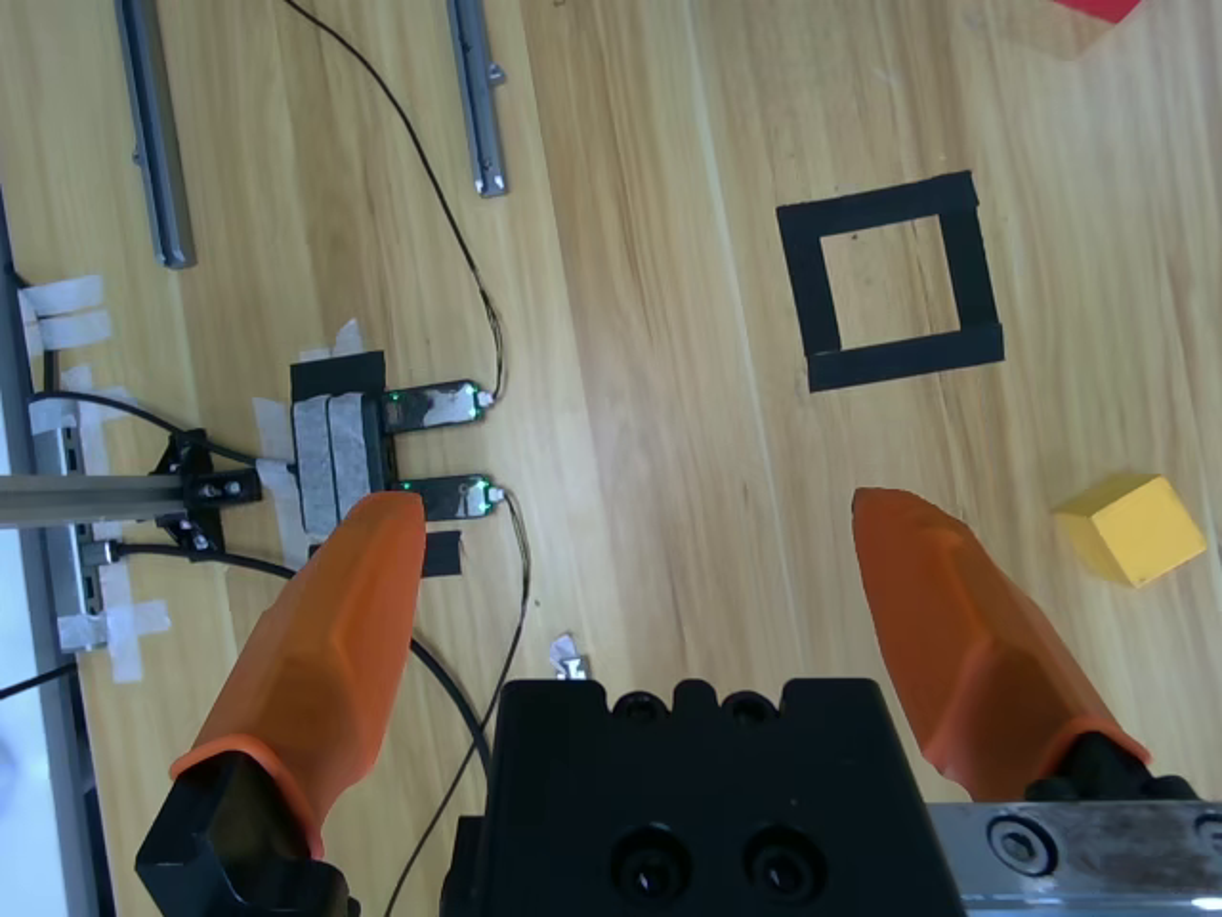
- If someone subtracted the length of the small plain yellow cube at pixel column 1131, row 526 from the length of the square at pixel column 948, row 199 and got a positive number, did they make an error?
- no
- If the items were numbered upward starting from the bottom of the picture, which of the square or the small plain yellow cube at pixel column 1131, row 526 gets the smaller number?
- the small plain yellow cube
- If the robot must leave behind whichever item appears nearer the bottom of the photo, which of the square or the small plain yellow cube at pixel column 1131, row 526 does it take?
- the square
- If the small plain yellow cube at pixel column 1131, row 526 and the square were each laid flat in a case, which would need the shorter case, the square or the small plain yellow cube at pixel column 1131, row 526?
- the small plain yellow cube
